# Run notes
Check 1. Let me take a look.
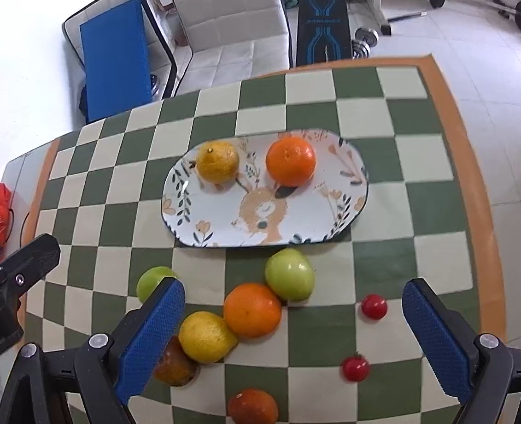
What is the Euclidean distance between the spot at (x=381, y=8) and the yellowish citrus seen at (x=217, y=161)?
203.8 centimeters
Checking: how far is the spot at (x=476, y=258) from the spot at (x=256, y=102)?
40.2 centimeters
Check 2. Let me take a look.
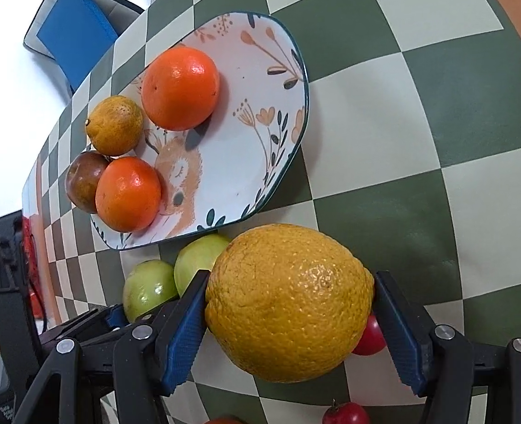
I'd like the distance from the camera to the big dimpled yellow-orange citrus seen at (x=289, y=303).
7.9 centimeters
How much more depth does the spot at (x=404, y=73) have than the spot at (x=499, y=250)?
2.4 centimeters
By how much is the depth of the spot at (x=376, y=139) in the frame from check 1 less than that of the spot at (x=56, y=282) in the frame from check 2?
11.5 centimeters
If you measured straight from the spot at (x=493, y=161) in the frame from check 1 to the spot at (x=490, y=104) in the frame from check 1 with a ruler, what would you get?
38.8 centimeters
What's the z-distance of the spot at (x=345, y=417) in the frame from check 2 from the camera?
14.2 centimeters
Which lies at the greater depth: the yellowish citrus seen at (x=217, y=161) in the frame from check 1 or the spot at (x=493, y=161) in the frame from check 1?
The spot at (x=493, y=161) in the frame from check 1
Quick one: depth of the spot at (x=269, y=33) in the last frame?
15.7 centimeters
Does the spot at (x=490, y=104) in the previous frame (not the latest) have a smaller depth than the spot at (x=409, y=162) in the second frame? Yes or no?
No
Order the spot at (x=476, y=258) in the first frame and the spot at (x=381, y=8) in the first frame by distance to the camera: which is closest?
The spot at (x=476, y=258) in the first frame
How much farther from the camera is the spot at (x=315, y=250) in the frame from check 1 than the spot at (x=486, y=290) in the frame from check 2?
22.2 centimeters
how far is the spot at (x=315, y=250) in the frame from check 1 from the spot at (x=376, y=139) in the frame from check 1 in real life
18.1 centimeters
